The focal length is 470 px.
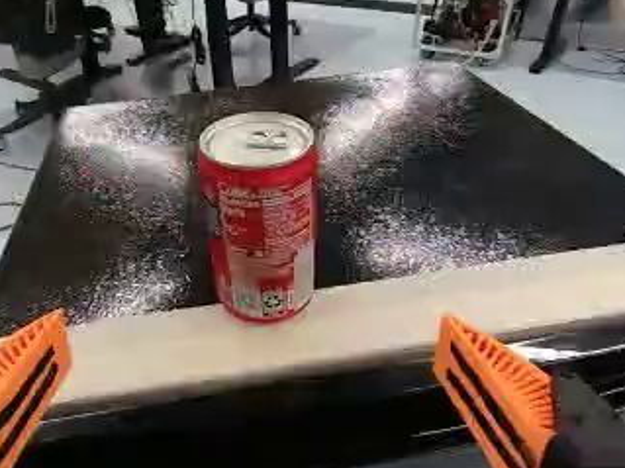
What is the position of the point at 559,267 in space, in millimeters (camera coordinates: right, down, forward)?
(147, 21, 304)

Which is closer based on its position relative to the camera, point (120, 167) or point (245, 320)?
point (245, 320)

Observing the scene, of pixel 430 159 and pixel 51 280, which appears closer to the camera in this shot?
pixel 51 280

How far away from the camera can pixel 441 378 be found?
186mm

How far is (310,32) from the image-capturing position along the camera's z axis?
11.296ft

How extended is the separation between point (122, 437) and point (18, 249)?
17.3 cm

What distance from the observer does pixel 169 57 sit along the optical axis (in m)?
3.08

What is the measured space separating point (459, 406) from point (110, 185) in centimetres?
31.7

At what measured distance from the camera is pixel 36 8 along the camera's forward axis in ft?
5.19

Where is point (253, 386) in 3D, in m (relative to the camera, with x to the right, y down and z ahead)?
(-0.031, 0.079, 0.238)

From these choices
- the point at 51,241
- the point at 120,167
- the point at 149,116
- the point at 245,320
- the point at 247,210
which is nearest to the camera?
the point at 247,210

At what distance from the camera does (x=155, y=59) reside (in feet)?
10.02

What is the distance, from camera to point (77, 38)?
6.076 ft

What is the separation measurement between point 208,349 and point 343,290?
87 millimetres

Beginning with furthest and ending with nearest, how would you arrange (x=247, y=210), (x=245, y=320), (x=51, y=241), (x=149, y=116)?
(x=149, y=116) > (x=51, y=241) > (x=245, y=320) > (x=247, y=210)

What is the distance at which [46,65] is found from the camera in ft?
6.33

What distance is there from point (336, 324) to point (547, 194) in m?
0.21

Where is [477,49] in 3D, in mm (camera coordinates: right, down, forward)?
(931, -1057, 2832)

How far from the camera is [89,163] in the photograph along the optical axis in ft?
1.32

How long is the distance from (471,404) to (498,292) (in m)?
0.14

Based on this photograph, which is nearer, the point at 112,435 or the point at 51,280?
the point at 112,435

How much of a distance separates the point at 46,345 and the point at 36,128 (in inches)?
97.94

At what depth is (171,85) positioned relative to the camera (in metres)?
2.70
